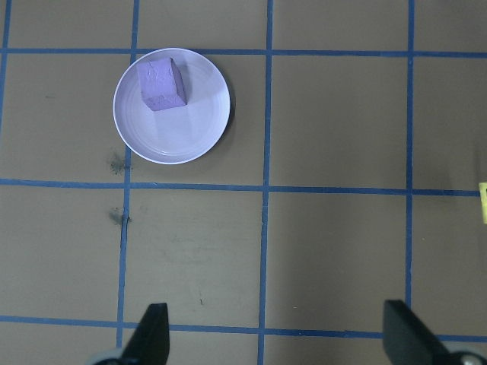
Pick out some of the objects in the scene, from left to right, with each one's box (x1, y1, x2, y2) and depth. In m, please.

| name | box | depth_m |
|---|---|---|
| white plate | [113, 48, 230, 164] | 0.608 |
| purple block | [136, 58, 187, 111] | 0.555 |

